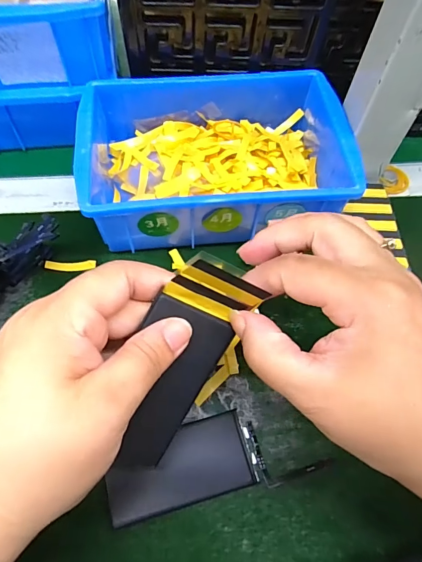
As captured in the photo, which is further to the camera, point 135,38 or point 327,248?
point 135,38

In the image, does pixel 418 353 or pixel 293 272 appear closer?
pixel 418 353

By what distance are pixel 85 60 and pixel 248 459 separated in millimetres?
309

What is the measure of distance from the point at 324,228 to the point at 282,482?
0.153 m

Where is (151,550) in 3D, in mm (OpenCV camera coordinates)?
(-33, 147, 208)

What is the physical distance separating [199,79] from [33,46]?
0.124m

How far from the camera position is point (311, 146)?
34.3 cm

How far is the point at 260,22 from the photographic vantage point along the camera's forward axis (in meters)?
0.282

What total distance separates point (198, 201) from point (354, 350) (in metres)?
0.151

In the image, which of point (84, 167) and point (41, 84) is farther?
point (41, 84)

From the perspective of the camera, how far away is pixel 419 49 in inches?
9.12

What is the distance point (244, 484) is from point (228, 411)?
4.2 cm

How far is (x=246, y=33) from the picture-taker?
0.293 meters

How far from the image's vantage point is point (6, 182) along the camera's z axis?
1.115 feet

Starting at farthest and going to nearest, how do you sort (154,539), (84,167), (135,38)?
1. (135,38)
2. (84,167)
3. (154,539)

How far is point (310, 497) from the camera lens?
22.3cm

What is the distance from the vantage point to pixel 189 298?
17.8 cm

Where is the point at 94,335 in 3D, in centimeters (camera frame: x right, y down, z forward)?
(-4.5, 2.1, 14.7)

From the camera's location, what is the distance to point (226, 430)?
9.40 inches

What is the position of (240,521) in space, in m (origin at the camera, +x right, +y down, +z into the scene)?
(0.016, 0.136, 0.216)

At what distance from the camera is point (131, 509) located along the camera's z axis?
213 mm

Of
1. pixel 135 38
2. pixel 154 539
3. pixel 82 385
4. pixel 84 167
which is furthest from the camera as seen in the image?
pixel 135 38

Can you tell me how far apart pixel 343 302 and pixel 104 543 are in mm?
182
